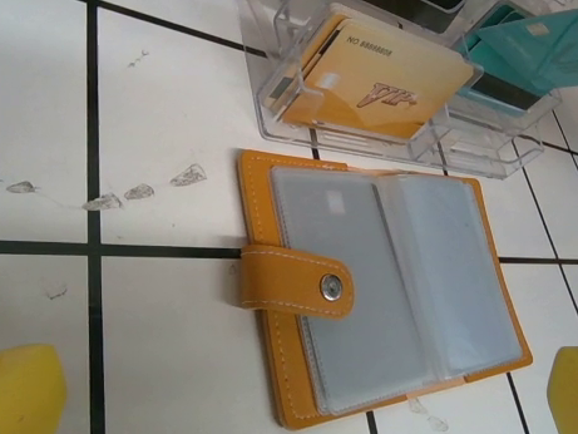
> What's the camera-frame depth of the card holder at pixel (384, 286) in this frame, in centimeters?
That's 20.7 centimeters.
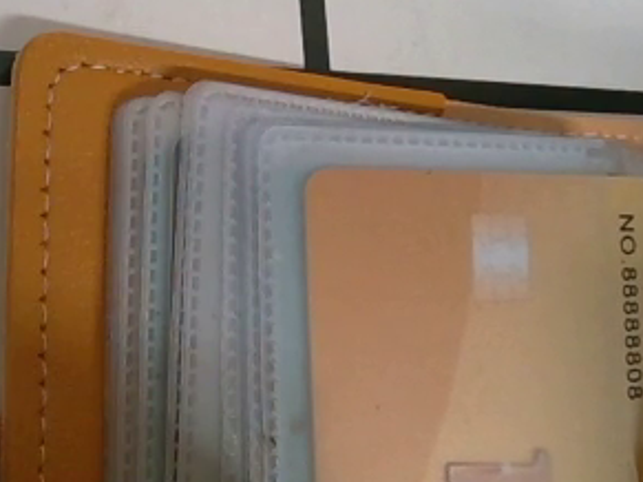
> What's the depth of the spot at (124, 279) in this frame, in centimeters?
That's 9.1 centimeters.
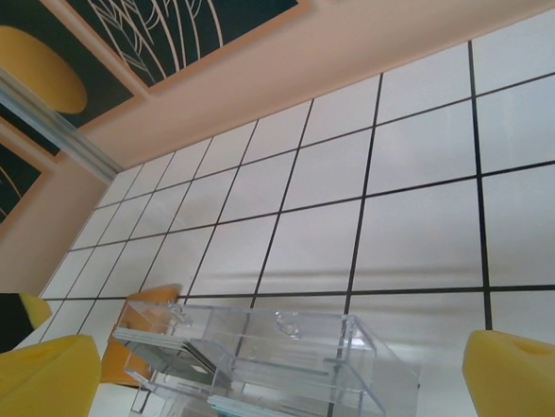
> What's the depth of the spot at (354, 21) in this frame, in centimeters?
That's 45.3 centimeters.
